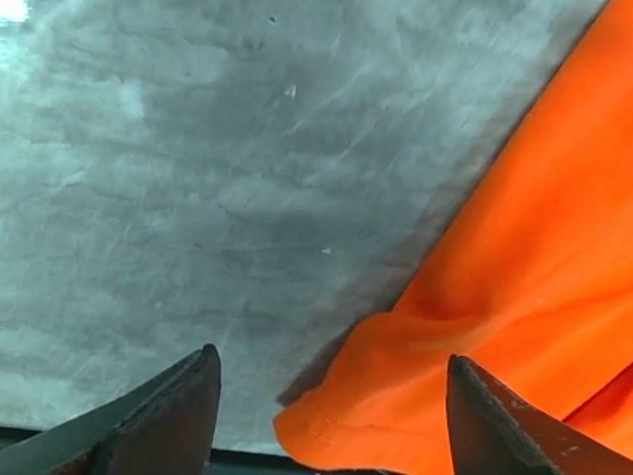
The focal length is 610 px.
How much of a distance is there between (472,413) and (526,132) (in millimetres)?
78

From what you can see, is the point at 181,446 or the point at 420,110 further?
the point at 420,110

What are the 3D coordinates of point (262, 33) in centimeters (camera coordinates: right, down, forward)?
(-1.1, -4.3, 13.4)

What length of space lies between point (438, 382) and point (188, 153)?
9.6 cm

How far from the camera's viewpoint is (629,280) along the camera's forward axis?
0.604 ft

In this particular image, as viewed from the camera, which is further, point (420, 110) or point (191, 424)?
point (420, 110)

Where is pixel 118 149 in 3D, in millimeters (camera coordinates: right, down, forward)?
(-44, -19, 140)

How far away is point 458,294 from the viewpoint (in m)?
0.17

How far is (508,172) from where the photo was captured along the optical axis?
0.516ft

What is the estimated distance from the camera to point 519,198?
15.9 centimetres

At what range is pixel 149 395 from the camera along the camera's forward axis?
0.365ft

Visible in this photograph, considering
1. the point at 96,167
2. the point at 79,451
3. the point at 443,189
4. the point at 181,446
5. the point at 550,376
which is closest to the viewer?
the point at 79,451

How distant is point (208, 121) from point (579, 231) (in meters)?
0.11

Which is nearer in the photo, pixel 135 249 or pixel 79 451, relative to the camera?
pixel 79 451

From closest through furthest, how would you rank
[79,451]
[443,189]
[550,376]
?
[79,451]
[443,189]
[550,376]

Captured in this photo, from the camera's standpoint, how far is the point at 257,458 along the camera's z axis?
0.20 m

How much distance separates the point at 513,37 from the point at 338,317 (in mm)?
88

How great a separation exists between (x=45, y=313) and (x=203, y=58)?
0.08 meters

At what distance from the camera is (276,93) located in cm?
14.1

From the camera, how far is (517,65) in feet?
0.49

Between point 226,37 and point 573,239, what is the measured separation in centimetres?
10.8

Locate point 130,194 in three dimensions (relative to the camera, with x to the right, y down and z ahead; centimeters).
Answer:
(-4.3, -1.0, 14.6)

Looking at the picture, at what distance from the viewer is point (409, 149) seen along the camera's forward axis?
0.506ft
